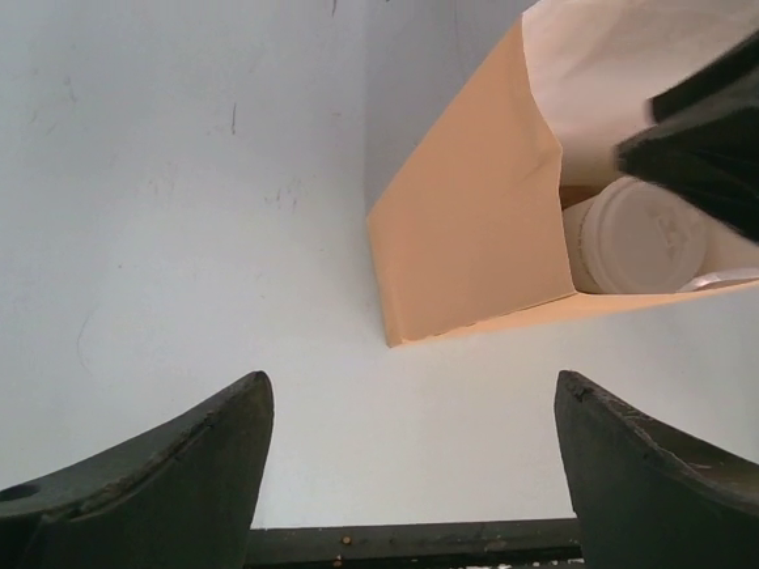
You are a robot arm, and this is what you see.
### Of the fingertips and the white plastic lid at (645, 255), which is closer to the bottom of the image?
the fingertips

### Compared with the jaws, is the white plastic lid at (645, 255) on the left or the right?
right

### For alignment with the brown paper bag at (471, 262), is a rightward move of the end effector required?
yep

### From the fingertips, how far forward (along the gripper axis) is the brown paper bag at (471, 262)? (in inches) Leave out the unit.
5.1

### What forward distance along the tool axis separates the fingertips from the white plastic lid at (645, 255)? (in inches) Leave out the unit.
7.5

